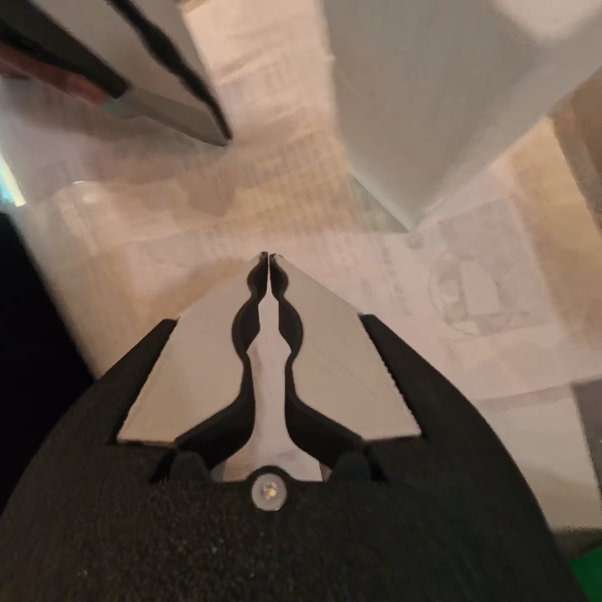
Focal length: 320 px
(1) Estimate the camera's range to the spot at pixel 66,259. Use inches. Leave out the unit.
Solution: 8
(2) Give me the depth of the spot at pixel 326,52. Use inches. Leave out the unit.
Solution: 7
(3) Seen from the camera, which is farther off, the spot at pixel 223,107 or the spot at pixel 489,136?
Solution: spot at pixel 223,107
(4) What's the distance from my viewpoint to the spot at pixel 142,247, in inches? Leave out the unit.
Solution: 7
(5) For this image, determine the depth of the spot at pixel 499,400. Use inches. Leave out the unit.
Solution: 7
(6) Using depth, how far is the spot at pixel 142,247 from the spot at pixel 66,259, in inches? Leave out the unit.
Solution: 2
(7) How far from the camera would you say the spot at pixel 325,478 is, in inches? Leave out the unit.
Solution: 6
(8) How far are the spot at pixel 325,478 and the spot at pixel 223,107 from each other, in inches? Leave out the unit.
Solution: 9
